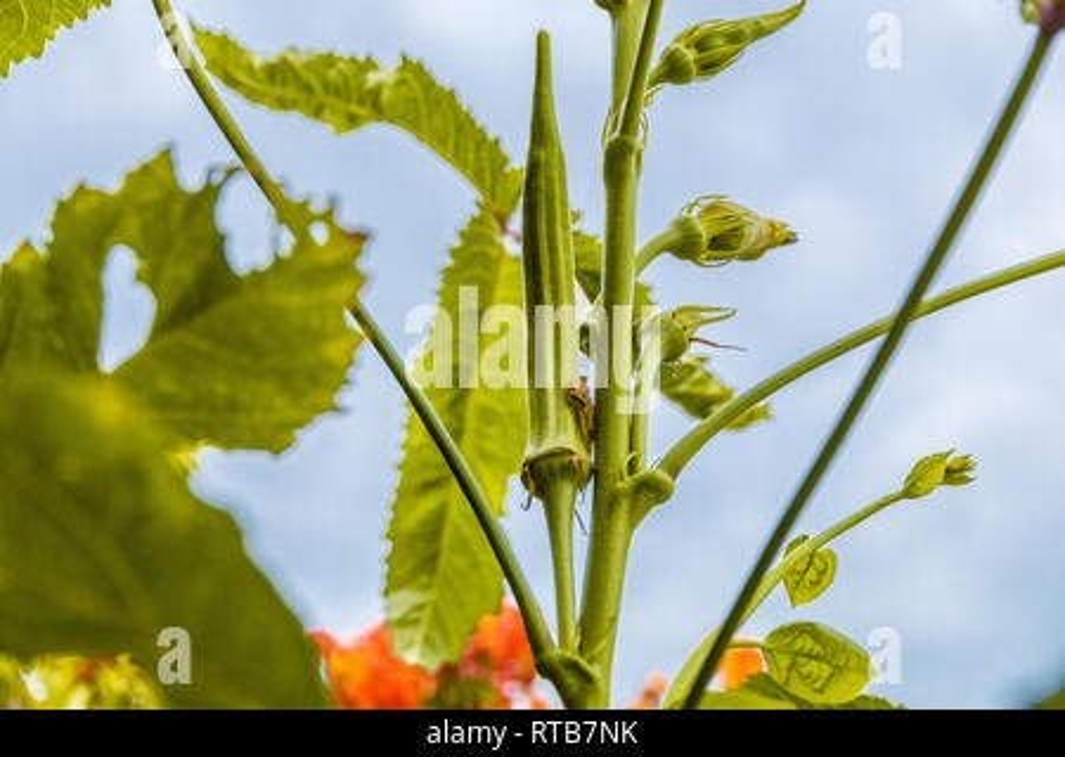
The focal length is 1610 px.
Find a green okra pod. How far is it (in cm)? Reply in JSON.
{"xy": [554, 341], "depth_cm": 45.4}
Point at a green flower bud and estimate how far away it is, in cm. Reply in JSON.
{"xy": [730, 233], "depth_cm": 49.1}
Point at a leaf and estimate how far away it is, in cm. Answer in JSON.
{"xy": [429, 493], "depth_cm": 57.7}
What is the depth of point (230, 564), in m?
0.320
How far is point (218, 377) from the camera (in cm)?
35.8
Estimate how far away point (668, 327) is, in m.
0.474
